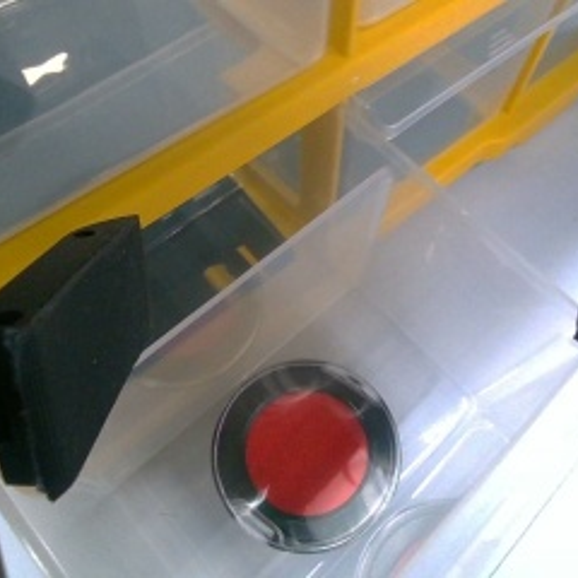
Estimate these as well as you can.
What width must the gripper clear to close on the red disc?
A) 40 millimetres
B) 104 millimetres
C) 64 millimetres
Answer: A
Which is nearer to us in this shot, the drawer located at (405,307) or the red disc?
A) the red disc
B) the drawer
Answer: A
